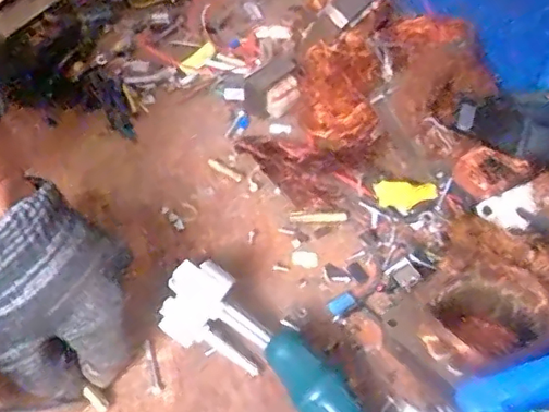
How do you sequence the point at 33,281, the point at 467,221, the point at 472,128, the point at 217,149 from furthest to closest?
the point at 217,149 → the point at 472,128 → the point at 467,221 → the point at 33,281

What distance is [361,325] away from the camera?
15.57 inches

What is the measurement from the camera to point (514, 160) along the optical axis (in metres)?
0.42

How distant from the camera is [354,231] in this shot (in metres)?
0.45

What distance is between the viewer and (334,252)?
1.432 ft

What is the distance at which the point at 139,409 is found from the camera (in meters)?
0.37

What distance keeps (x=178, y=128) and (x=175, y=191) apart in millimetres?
69

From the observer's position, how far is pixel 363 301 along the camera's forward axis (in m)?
0.41

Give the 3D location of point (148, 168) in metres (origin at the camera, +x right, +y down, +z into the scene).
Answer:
(-0.099, -0.030, 0.489)

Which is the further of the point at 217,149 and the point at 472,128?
the point at 217,149

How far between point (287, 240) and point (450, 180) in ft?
0.41

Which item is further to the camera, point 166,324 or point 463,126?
point 463,126

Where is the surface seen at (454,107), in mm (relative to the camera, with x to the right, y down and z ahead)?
(127, -69, 442)

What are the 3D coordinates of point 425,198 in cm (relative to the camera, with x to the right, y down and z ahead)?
(11.0, -0.5, 45.9)

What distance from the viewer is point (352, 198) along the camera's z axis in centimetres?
46.1

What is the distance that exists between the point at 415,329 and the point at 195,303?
0.13m

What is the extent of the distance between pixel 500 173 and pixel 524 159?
0.70 inches

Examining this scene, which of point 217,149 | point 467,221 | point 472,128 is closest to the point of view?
point 467,221

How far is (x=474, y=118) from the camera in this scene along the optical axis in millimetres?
435

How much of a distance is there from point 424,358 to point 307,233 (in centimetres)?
13.5

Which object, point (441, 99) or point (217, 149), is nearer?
point (441, 99)

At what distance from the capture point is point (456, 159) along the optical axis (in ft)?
1.45

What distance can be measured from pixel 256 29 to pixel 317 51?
4.55 inches
